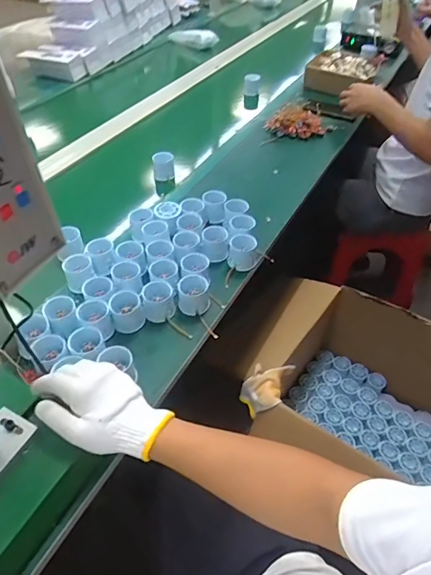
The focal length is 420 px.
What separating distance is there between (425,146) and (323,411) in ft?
2.610

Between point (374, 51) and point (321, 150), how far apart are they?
0.837m

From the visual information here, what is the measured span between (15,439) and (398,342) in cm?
107.5

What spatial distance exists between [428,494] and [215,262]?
547 mm

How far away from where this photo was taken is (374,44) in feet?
5.841

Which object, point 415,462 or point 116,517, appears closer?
point 116,517

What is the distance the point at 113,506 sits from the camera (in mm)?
777

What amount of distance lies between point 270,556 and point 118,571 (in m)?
0.301

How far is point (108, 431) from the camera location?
500mm

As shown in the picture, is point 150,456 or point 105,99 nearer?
point 150,456

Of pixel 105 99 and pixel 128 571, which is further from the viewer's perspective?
pixel 105 99

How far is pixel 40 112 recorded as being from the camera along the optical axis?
162.0 cm

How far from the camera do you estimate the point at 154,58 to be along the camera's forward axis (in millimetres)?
2117

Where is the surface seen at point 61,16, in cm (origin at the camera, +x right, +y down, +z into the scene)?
(-62.2, -109.9, 171.0)

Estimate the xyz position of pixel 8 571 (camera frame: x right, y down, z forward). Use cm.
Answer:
(-23.2, 31.9, 47.5)

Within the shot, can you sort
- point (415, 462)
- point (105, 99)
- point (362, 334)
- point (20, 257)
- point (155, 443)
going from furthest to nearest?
point (105, 99)
point (362, 334)
point (415, 462)
point (155, 443)
point (20, 257)

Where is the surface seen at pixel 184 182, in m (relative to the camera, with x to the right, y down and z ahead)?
(-0.082, -0.277, 1.112)

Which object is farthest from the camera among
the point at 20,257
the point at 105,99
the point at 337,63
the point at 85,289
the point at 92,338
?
the point at 105,99

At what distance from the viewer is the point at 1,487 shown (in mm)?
491

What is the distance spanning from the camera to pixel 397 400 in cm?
137.1

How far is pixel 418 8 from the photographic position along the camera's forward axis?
6.786ft

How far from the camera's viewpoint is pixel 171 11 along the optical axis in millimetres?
2194

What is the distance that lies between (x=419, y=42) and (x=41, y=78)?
143.1 centimetres
